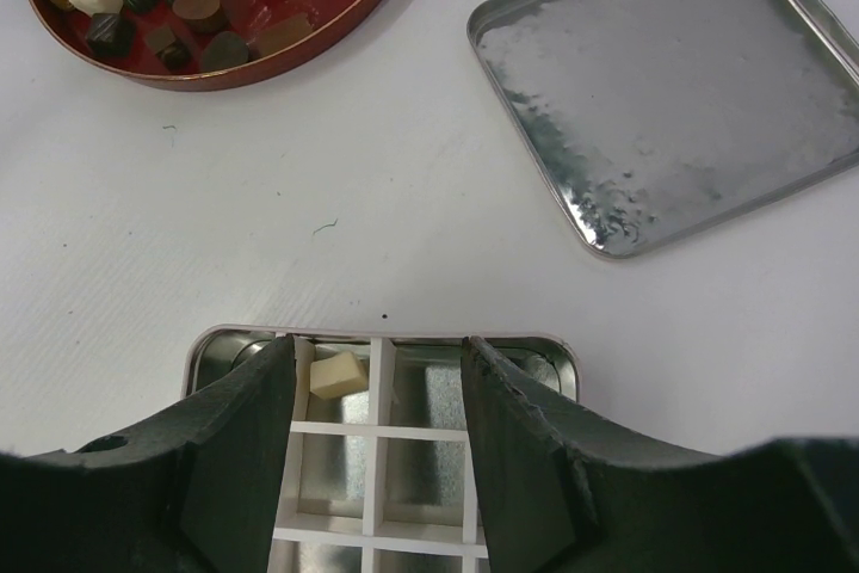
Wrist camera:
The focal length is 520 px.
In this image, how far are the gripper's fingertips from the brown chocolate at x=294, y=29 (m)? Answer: 0.261
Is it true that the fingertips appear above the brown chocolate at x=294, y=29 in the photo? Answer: no
